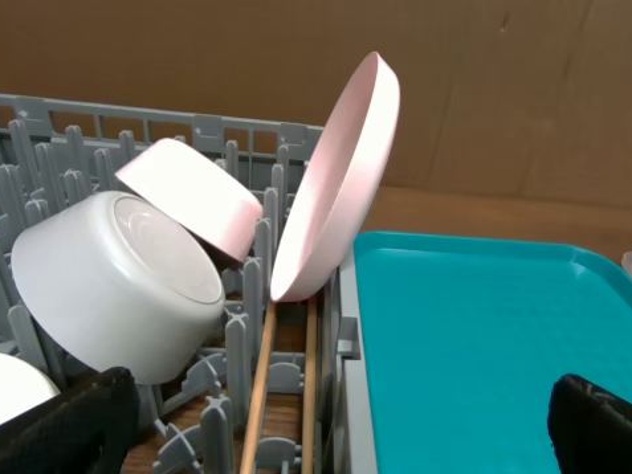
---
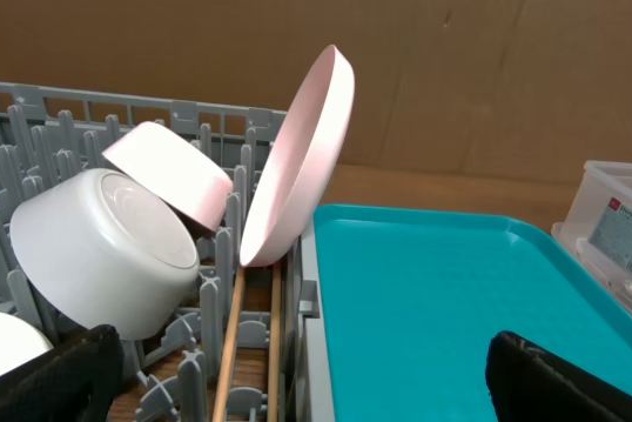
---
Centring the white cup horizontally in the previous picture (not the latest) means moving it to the right.
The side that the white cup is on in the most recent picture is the left.
